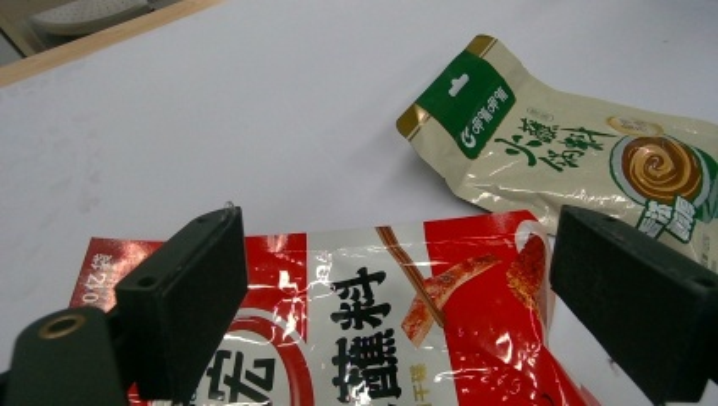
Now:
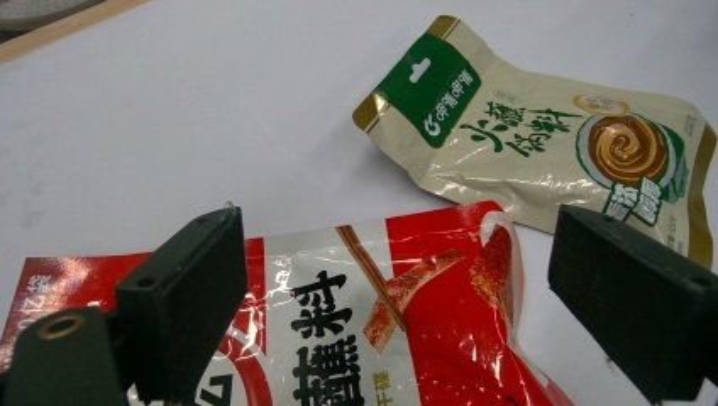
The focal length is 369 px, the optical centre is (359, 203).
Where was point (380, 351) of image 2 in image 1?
[417, 344]
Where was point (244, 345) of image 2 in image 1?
[285, 333]
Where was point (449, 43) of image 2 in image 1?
[487, 61]
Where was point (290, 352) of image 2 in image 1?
[330, 342]
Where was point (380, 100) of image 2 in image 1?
[421, 111]
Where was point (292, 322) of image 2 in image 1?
[332, 314]
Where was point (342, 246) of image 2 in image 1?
[381, 245]
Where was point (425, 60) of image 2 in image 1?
[464, 75]
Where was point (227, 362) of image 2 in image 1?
[270, 347]
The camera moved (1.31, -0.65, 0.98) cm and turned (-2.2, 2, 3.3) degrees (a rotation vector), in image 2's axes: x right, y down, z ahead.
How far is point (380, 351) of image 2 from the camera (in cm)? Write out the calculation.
In image 1: (417, 344)
Lens distortion: small
Without the rotation = (417, 344) rotated by (2.2, -2, -3.3) degrees = (411, 324)
Shift in x = 411 − 380 = 31 px
Pixels from centre = 411 − 359 = 52 px
Depth = (focal length × move right − pixels from centre × move ahead) / shift = (369 × 1.31 − 52 × 0.98) / 31 = (483.39 − 50.96) / 31 = 432.43 / 31 = 13.9 cm
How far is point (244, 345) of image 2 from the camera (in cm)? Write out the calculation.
In image 1: (285, 333)
Lens distortion: small
Without the rotation = (285, 333) rotated by (2.2, -2, -3.3) degrees = (280, 323)
Shift in x = 280 − 244 = 36 px
Pixels from centre = 280 − 359 = -79 px
Depth = (focal length × move right − pixels from centre × move ahead) / shift = (369 × 1.31 − (-79) × 0.98) / 36 = (483.39 − (-77.42)) / 36 = 560.81 / 36 = 15.6 cm
